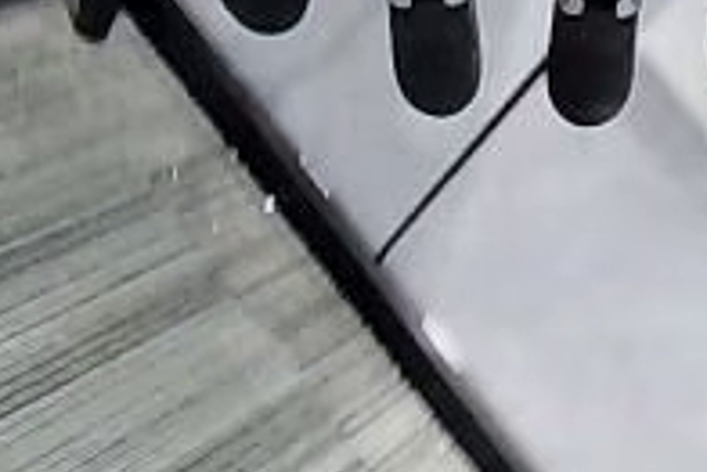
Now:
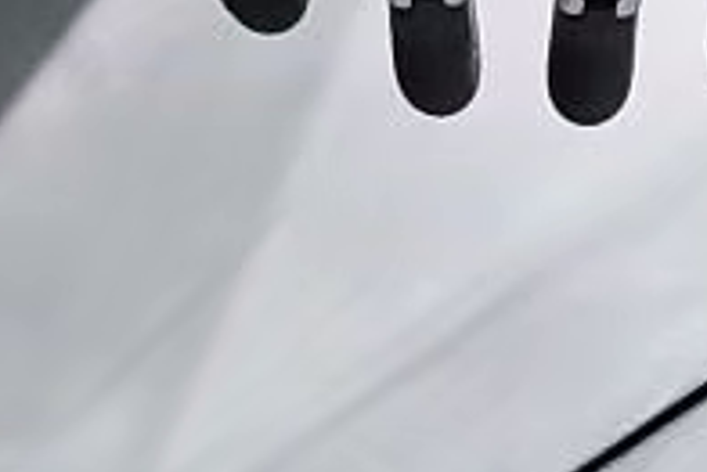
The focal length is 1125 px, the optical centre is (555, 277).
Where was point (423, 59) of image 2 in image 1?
on the gripper
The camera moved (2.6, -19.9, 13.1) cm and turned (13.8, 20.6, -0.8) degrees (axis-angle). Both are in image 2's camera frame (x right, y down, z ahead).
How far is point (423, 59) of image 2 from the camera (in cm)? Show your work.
Same point in image 1: it moves with the camera, so can't triangulate
Depth ≈ 17.7 cm
